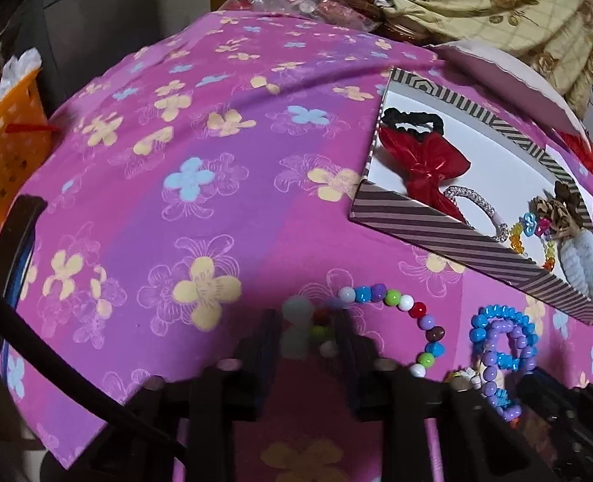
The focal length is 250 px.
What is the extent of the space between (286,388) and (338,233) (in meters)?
0.096

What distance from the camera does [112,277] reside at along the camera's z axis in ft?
0.433

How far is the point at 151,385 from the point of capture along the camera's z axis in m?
0.065

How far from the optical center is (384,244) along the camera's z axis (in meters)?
0.156

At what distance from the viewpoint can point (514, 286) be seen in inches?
5.58

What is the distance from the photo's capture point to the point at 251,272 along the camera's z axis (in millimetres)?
141

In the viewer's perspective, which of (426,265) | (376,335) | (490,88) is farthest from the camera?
(490,88)

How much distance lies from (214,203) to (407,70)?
1.281 ft

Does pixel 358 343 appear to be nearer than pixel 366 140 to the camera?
Yes

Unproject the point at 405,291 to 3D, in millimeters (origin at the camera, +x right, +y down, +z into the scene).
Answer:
(66, 30, 141)

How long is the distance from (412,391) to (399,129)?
20.9cm

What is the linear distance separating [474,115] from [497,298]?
9.42 inches

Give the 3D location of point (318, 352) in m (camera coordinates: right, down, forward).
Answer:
(0.011, 0.057, 0.121)

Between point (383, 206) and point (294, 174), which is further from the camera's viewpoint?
point (294, 174)

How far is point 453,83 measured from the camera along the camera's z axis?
34.8 centimetres

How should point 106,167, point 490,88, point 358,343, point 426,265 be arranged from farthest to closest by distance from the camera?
point 490,88
point 106,167
point 426,265
point 358,343

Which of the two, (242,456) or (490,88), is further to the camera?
(490,88)

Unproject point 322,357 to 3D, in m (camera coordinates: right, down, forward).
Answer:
(0.013, 0.060, 0.120)

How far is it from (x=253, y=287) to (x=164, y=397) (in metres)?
0.081

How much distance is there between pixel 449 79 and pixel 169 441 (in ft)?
1.918

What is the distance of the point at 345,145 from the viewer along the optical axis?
7.97 inches

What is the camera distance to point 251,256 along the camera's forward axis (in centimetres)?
14.6

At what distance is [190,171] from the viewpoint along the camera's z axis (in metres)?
0.176
